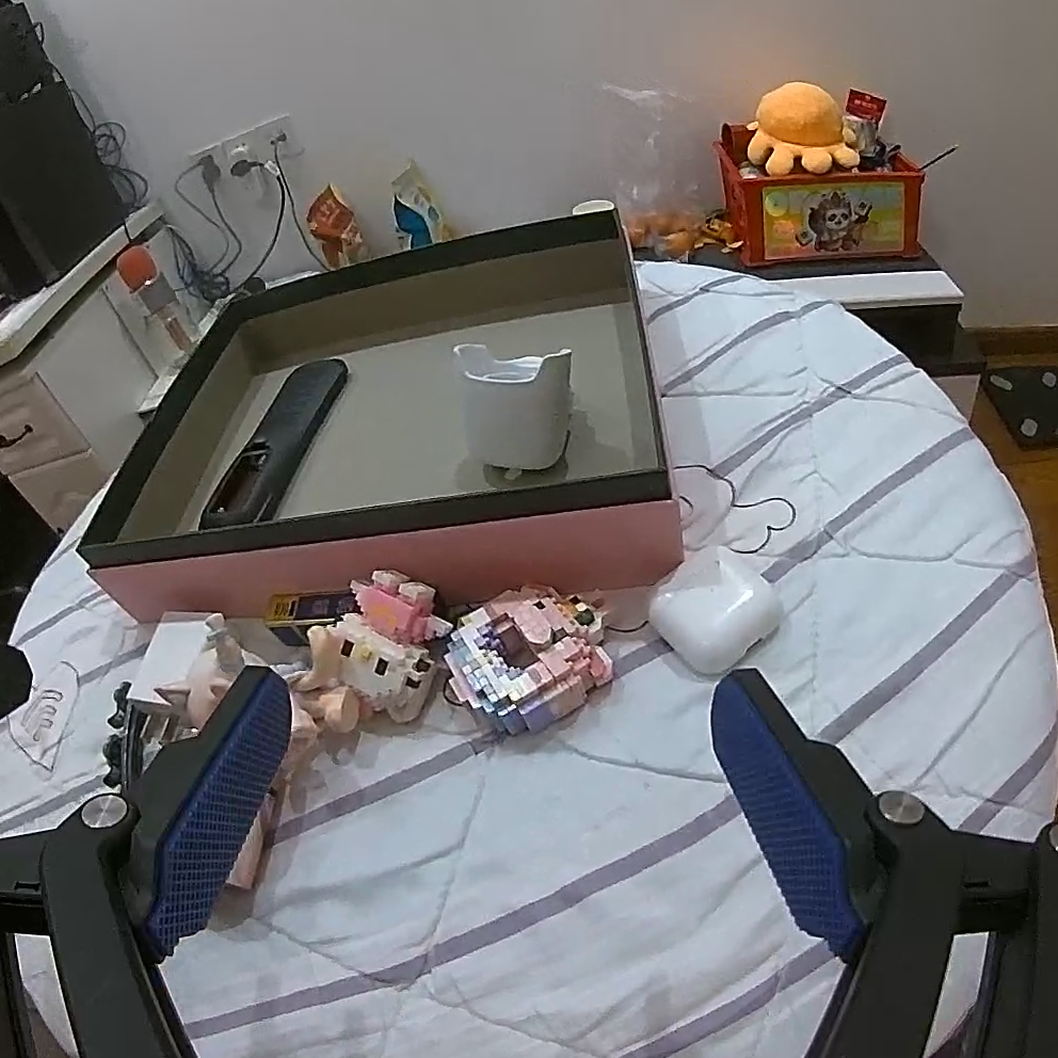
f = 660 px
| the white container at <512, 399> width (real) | 0.049m |
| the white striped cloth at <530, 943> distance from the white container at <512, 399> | 0.215m |
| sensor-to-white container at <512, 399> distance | 0.285m |
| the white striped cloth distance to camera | 0.171m |
